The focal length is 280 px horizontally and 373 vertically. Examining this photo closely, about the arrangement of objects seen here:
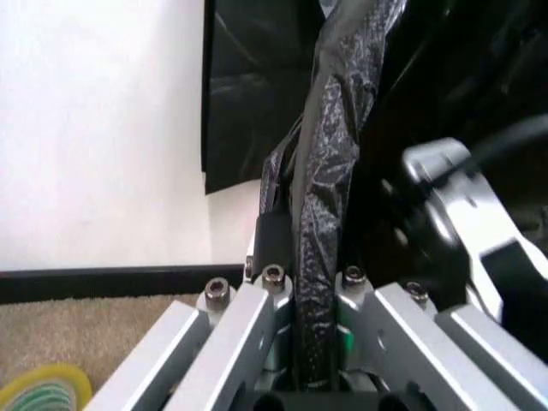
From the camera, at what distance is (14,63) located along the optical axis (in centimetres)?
34.7

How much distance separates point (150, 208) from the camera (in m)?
0.474

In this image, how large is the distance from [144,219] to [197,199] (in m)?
0.095

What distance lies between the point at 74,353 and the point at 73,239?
0.139 meters

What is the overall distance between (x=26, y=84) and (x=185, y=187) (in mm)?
228

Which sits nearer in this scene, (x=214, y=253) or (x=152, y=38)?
(x=152, y=38)

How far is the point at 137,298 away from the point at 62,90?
0.303m

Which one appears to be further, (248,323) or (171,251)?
(171,251)

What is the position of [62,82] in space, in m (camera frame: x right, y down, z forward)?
(-0.281, -0.126, 0.367)

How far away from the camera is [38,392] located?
37.4 centimetres

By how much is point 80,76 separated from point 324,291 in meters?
0.421

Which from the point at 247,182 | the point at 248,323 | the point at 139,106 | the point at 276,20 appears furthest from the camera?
the point at 247,182

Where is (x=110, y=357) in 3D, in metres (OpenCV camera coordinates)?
(-0.268, 0.186, 0.456)

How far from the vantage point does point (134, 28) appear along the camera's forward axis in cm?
36.3

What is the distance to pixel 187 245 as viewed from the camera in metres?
0.523

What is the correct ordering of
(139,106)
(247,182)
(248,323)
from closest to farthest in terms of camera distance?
(248,323)
(139,106)
(247,182)

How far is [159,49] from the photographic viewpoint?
14.96 inches

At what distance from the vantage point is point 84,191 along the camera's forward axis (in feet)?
1.422

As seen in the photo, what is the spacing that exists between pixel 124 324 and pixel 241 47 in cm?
41.5

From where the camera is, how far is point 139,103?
1.317 feet

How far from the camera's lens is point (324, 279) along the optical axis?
3.50 inches

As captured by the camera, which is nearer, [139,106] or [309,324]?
[309,324]

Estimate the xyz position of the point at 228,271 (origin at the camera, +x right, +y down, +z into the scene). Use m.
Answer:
(-0.089, 0.097, 0.568)
